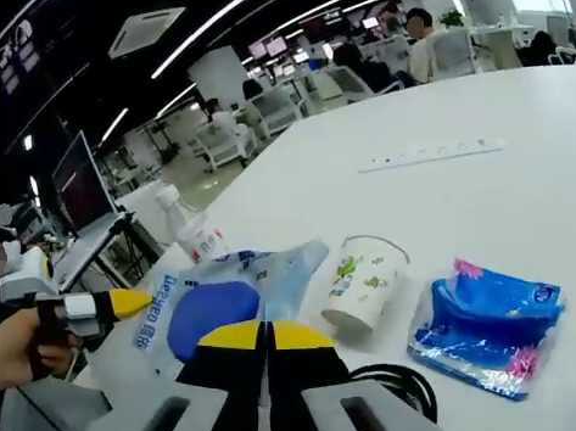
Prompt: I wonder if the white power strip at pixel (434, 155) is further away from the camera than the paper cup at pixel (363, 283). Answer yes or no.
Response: yes

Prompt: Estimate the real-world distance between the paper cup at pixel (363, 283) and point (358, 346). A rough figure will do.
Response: approx. 0.07m

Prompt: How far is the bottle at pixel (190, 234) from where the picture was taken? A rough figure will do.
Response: approx. 0.33m

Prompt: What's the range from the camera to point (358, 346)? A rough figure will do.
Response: approx. 0.22m

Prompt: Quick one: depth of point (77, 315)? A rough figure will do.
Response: approx. 0.17m

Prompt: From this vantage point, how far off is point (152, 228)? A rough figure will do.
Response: approx. 1.82m

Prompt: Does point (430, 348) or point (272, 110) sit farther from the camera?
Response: point (272, 110)

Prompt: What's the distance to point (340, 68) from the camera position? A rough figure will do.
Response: approx. 1.77m

